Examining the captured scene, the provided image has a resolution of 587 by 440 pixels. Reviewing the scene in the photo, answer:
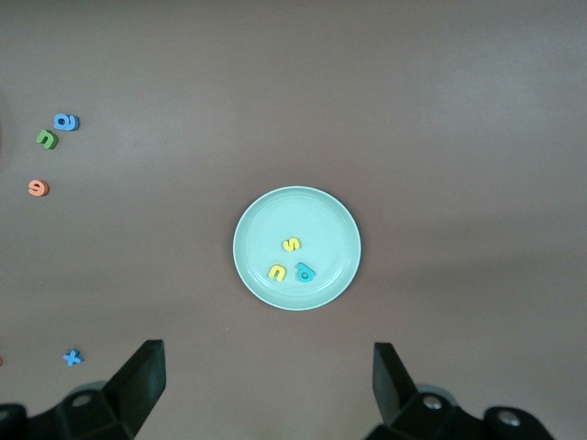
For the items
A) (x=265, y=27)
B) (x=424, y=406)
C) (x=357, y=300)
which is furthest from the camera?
(x=357, y=300)

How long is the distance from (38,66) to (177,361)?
0.525 metres

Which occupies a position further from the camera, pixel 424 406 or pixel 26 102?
pixel 26 102

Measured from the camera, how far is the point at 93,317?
23.87 inches

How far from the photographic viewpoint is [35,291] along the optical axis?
602mm

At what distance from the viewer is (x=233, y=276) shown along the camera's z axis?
586 mm

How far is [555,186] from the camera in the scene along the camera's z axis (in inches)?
21.55

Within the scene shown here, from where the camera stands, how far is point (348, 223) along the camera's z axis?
0.550 metres

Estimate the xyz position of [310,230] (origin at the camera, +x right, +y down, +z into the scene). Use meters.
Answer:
(0.023, 0.014, 0.565)

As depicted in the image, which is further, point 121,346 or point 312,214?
point 121,346

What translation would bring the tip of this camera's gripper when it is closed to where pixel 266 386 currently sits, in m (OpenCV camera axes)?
(-0.040, 0.228, 0.452)

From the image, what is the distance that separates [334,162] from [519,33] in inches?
12.93

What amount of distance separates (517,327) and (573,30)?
0.461m

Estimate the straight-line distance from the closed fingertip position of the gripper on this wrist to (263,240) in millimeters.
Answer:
407

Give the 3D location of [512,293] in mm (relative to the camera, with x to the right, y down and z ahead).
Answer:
(354, 118, 575)

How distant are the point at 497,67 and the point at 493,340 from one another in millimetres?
435

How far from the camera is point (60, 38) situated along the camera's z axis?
53.6 centimetres

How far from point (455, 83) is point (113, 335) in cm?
69.3

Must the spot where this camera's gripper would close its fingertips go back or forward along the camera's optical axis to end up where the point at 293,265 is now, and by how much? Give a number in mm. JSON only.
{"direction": "forward", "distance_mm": 411}

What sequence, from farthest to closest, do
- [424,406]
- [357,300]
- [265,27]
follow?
[357,300]
[265,27]
[424,406]

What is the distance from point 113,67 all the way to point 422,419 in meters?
0.616

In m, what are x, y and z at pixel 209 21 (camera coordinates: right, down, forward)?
(-0.129, -0.299, 0.525)

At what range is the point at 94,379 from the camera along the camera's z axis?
62.5cm

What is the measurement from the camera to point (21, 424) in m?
0.100

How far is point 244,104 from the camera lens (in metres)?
0.543

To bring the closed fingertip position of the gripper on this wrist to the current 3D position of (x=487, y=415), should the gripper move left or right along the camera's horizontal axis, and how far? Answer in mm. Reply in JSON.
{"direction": "right", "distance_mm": 65}

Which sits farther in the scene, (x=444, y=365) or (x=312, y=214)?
(x=444, y=365)
